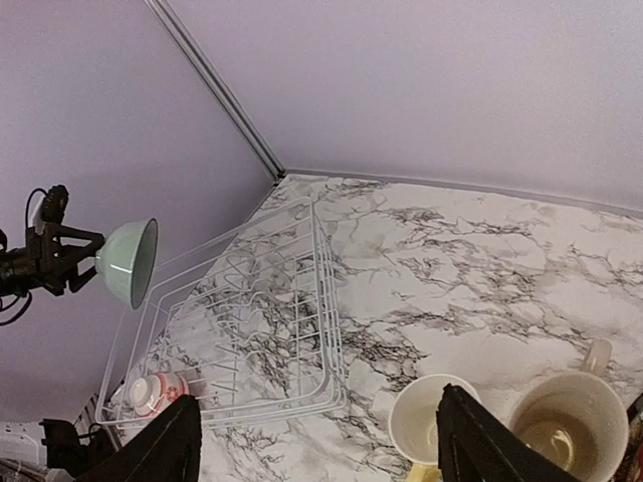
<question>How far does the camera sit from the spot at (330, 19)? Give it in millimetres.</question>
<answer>Estimated at 441 mm.</answer>
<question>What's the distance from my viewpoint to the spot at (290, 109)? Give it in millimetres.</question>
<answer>676 mm from the camera.</answer>
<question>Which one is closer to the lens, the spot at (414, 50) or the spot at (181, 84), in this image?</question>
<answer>The spot at (414, 50) is in front.</answer>
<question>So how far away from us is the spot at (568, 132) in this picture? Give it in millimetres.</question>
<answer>Estimated at 352 mm.</answer>
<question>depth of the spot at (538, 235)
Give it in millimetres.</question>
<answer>Looks like 409 mm.</answer>
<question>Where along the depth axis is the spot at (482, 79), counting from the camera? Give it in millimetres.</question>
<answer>About 383 mm from the camera.</answer>
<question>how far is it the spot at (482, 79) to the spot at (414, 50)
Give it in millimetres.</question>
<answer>It comes to 100 mm.</answer>
